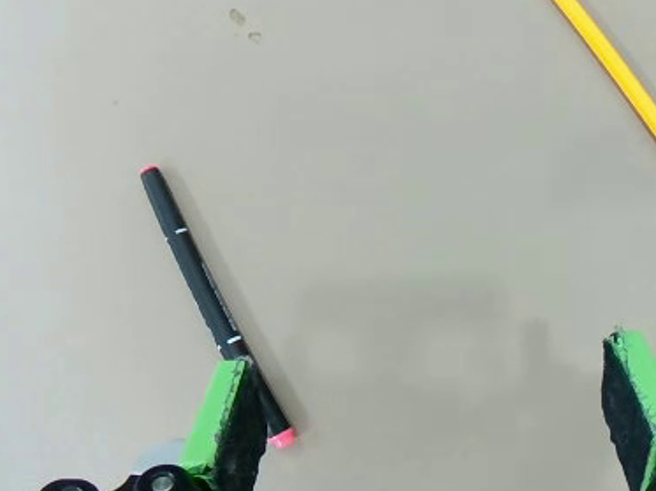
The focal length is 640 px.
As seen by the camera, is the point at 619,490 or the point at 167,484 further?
the point at 619,490

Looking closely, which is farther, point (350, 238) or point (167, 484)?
point (350, 238)

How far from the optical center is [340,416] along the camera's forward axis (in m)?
0.258

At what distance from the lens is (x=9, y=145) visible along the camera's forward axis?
12.19 inches

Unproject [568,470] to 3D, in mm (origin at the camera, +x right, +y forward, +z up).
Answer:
(93, 231, -92)

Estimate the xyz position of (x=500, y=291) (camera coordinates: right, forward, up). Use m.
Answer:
(0.066, 0.240, -0.018)

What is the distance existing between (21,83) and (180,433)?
19.7 cm

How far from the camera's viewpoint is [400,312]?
251 millimetres

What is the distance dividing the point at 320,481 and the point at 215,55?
191mm

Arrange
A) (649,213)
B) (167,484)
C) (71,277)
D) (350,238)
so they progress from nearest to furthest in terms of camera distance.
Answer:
(167,484)
(649,213)
(350,238)
(71,277)

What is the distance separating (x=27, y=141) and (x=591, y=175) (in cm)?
27.2

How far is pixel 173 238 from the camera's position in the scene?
0.887 ft

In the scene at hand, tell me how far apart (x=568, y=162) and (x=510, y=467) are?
0.123 metres

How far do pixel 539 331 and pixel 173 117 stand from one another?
183 mm

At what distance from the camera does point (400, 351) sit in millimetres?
251

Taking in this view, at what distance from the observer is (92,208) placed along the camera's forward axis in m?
0.293

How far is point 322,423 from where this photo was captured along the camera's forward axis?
10.23 inches

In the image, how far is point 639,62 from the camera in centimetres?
22.5

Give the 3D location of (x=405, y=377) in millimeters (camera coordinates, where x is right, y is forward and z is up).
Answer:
(30, 250, -53)

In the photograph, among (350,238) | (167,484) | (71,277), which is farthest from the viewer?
(71,277)

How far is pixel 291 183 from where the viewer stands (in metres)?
0.265

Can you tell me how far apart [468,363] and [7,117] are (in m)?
0.263

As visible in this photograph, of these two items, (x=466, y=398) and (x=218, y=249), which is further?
(x=218, y=249)
